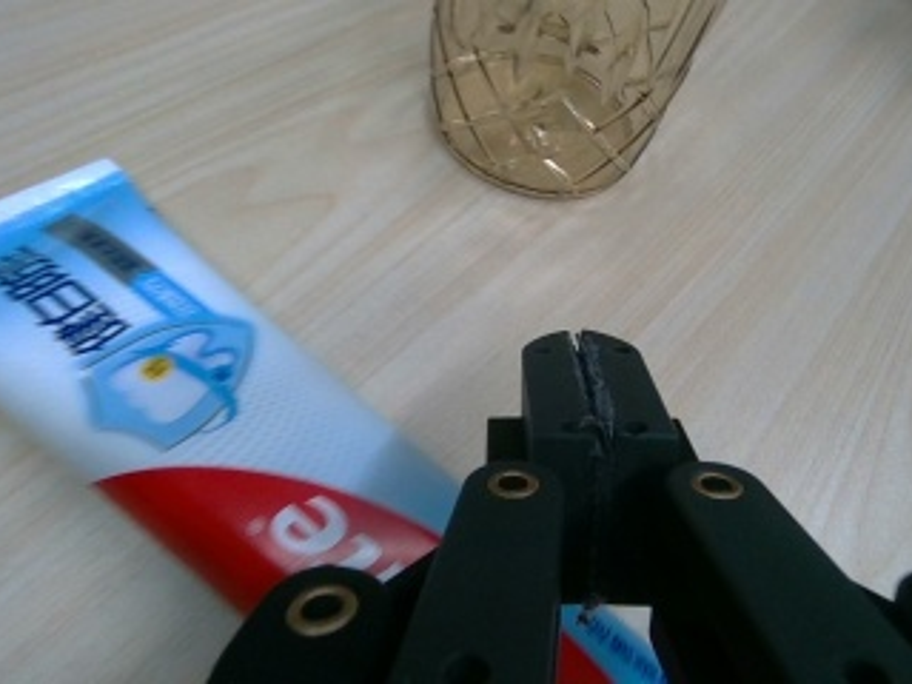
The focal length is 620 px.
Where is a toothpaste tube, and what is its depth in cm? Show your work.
Pixel: (84, 320)
Endpoints: (92, 481), (253, 308)
Size in pixels = √((253 − 92)² + (481 − 308)²) = 236 px
Real size ≈ 4.3 cm
Depth = focal length × real size / size in pixels = 620 × 4.3 / 236 = 11.3 cm
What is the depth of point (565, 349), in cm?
10.1
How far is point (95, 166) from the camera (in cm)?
15.4
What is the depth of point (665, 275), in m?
0.184
